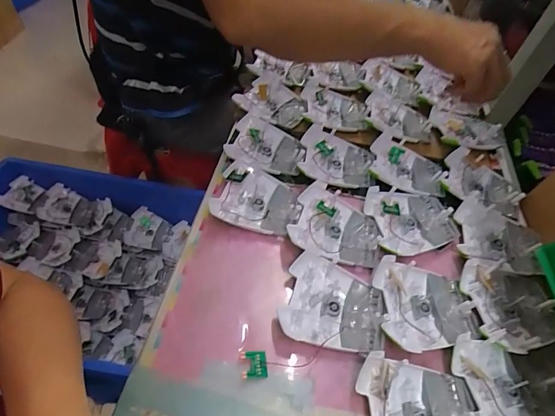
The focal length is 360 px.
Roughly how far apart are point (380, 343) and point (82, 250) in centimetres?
76.2

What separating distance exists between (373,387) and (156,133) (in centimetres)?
69.9

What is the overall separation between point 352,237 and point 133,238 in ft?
2.021

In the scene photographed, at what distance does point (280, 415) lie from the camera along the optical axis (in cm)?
31.7

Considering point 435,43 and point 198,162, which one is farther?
point 198,162

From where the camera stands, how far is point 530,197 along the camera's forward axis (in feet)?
1.552

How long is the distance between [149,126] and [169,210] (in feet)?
0.681

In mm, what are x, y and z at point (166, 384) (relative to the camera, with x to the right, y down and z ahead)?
(-100, 159, 321)

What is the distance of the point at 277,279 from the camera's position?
0.403 m

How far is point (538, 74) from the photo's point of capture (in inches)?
20.54

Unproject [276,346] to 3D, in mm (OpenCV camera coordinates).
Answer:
(-1, 140, 360)

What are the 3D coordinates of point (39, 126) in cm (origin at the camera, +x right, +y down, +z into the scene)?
(-107.2, -36.8, 160.6)

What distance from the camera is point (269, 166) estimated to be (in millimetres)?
484

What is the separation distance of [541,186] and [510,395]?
273mm

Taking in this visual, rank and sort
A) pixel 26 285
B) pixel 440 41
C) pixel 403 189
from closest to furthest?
pixel 26 285, pixel 440 41, pixel 403 189

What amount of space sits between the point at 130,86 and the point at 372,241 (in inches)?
23.08

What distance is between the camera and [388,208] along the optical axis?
1.490ft

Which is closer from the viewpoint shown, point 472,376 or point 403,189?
point 472,376

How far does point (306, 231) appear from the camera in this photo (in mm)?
419

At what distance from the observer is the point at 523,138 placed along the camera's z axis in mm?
598

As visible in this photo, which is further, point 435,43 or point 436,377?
point 435,43

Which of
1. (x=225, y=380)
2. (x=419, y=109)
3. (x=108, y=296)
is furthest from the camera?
(x=108, y=296)

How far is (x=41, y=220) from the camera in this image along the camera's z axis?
835mm
